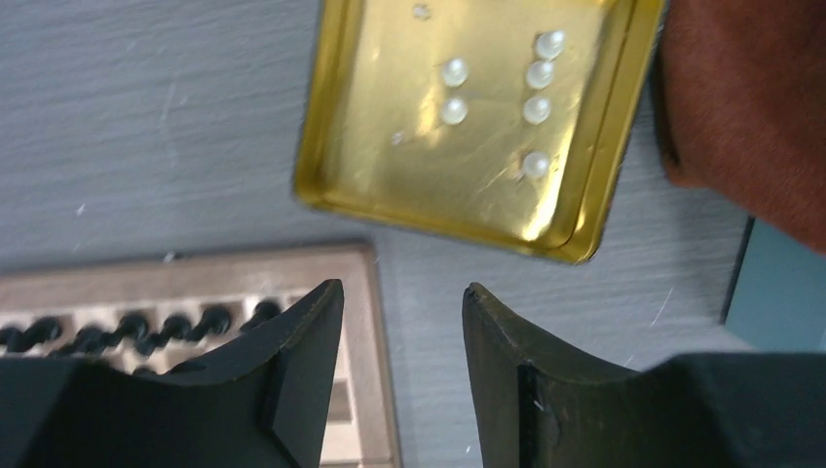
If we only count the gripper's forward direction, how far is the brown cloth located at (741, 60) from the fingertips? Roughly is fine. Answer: 13 cm.
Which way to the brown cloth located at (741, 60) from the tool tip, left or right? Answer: The answer is right.
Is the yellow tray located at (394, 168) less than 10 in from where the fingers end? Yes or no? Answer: yes
